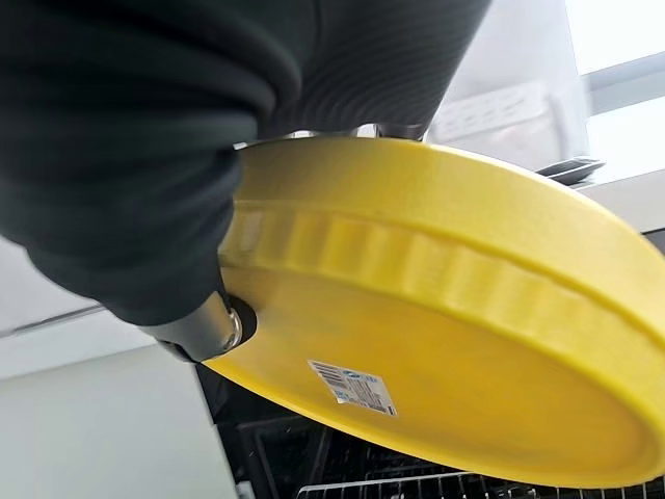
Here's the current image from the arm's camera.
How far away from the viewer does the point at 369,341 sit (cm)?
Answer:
Its depth is about 13.2 cm.
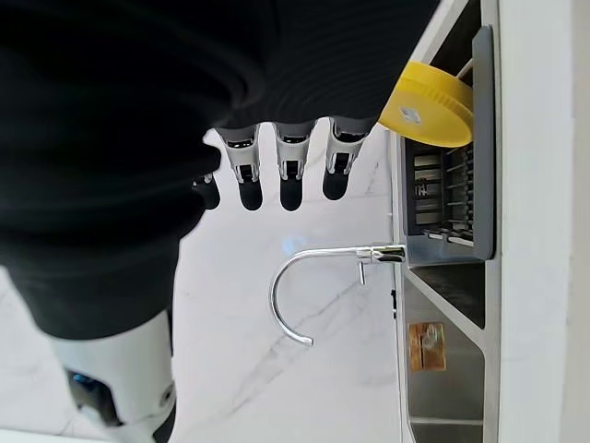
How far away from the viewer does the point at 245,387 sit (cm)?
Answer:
Its depth is about 85.6 cm.
